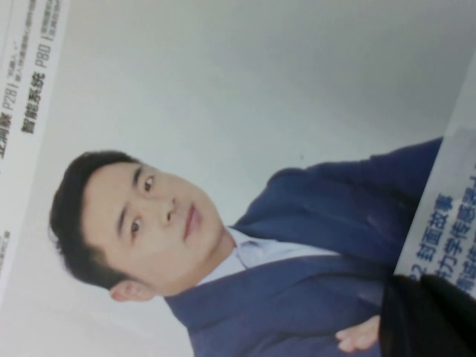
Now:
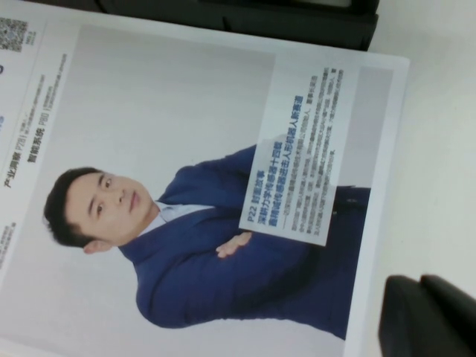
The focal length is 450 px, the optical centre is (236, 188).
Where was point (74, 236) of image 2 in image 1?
[96, 267]
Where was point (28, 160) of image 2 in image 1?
[23, 128]
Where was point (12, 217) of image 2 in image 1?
[5, 222]
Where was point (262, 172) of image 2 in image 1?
[448, 198]
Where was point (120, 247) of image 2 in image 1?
[168, 298]
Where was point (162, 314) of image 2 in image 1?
out of view
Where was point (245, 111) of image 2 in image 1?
[427, 60]
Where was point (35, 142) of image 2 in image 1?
[31, 97]
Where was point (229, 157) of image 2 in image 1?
[378, 159]
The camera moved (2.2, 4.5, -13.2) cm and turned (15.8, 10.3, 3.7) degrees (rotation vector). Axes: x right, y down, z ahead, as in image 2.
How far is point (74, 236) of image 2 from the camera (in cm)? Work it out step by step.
Match in image 1: (96, 267)
Lens distortion: small
Corrected for the turn = (96, 267) rotated by (-15.8, -10.3, -3.7) degrees = (-9, 432)
Disparity in y = 432 - 236 = 196 px
Pixels from centre = 432 - 188 = 244 px
Depth = (focal length * move down - pixels from centre * move ahead) / disparity = (450 * 4.5 - 244 * (-13.2)) / 196 = (2025 - (-3220.8)) / 196 = 5245.8 / 196 = 26.8 cm
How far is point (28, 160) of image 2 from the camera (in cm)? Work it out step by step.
Match in image 1: (23, 128)
Lens distortion: small
Corrected for the turn = (23, 128) rotated by (-15.8, -10.3, -3.7) degrees = (-88, 272)
Disparity in x = -88 - 28 = -116 px
Pixels from centre = -88 - 236 = -324 px
Depth = (focal length * move right - pixels from centre * move ahead) / disparity = (450 * 2.2 - (-324) * (-13.2)) / (-116) = (990 - 4276.8) / (-116) = -3286.8 / (-116) = 28.3 cm
